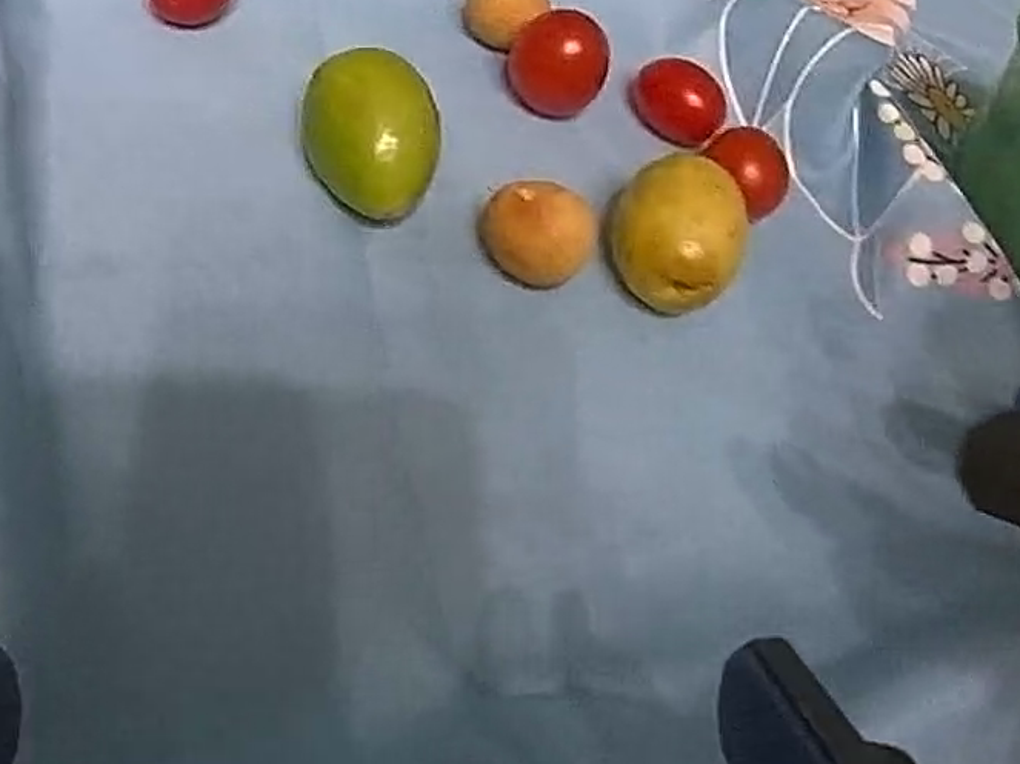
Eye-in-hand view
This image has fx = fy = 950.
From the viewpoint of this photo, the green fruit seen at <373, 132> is 215 millimeters away.
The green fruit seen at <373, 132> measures 33 millimeters across.
